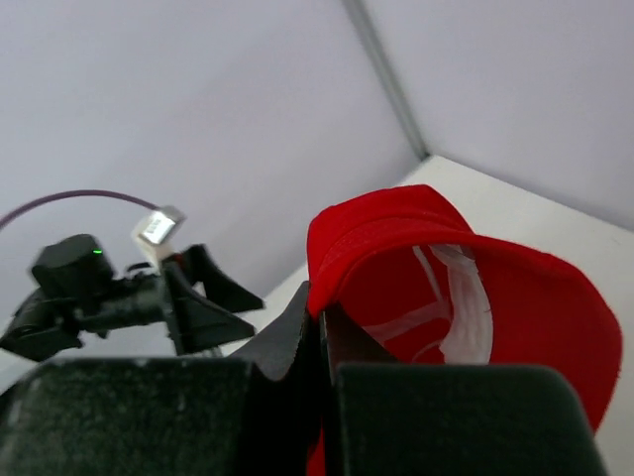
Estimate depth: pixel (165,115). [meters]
It's 0.738 meters away.
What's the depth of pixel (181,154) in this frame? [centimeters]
Estimated at 78.2 centimeters.
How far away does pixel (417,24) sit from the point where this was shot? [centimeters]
It's roughly 69.2 centimeters from the lens.
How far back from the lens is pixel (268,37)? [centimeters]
It's 76.3 centimeters away.
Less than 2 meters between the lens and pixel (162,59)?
yes
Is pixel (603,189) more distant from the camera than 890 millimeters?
no
